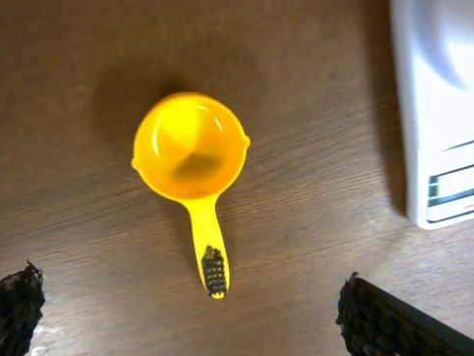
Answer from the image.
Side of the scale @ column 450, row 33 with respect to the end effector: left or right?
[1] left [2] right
[2] right

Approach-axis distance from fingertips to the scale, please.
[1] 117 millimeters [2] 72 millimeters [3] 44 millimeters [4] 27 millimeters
[1] 117 millimeters

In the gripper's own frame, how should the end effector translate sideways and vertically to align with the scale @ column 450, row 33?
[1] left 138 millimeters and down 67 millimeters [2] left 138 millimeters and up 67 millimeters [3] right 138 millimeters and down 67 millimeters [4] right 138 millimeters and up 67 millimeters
[4] right 138 millimeters and up 67 millimeters

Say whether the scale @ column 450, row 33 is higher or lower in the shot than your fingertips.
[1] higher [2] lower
[1] higher

